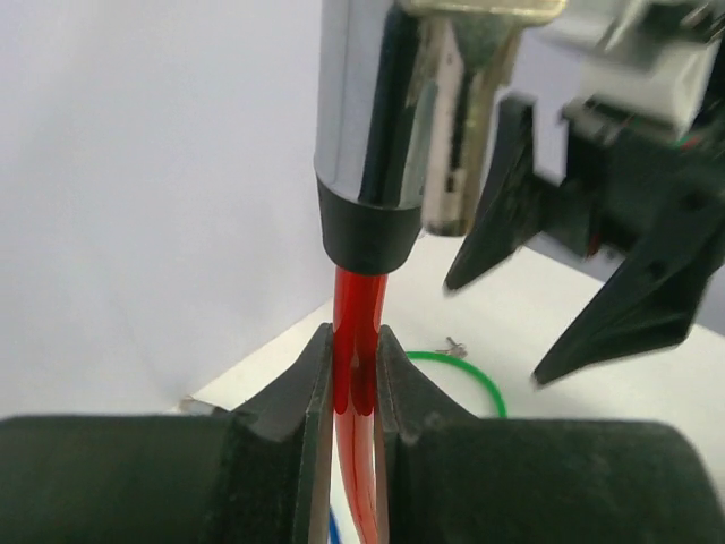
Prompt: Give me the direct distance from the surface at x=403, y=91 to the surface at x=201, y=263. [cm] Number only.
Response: 57.3

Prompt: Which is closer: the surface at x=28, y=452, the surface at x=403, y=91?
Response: surface at x=28, y=452

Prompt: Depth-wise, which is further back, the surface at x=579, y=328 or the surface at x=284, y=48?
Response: surface at x=284, y=48

